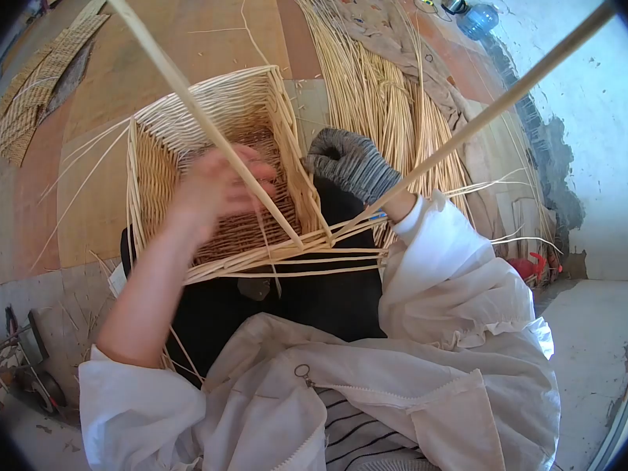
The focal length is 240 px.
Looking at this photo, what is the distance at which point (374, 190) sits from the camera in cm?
26.1

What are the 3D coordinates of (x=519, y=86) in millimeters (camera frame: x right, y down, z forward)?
(1776, -1293, 1189)

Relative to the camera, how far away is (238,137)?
45.7 cm

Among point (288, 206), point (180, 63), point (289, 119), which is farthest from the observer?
point (180, 63)

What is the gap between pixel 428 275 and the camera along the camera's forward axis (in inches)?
10.67

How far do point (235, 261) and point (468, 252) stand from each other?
27.8 centimetres

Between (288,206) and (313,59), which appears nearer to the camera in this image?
(288,206)

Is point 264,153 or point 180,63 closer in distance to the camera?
point 264,153

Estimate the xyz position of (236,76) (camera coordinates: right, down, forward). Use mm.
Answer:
(-117, -236, 289)

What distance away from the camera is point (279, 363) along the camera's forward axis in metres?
0.29

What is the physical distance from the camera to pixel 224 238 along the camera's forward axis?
1.424ft

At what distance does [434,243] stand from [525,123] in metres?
2.17

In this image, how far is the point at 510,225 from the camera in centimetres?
111.0

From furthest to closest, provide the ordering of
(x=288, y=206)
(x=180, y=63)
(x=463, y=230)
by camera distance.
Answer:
(x=180, y=63), (x=288, y=206), (x=463, y=230)

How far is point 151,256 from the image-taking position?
0.18m

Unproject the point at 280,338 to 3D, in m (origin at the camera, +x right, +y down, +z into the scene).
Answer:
(-0.057, 0.175, 0.382)

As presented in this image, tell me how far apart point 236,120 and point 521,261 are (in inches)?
57.34

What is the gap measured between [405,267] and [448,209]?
3.41 inches

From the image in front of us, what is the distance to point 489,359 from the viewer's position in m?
0.17

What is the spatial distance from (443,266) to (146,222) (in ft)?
1.29

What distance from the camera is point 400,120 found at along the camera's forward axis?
888 millimetres

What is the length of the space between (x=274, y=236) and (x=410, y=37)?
54.80 inches

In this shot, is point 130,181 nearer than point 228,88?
Yes
